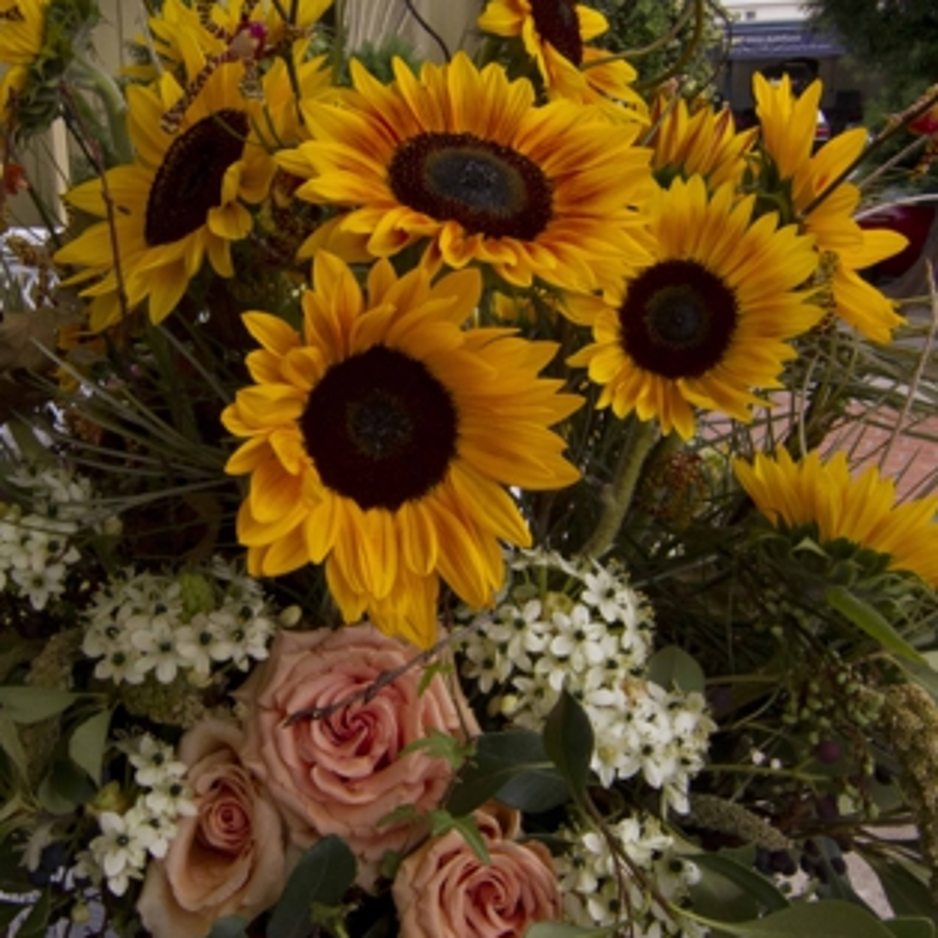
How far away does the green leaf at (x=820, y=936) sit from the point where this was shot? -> Its depth is about 63.4 cm.
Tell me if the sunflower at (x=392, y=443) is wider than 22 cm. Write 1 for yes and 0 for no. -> 0
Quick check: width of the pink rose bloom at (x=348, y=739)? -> Looks like 8.2 cm.
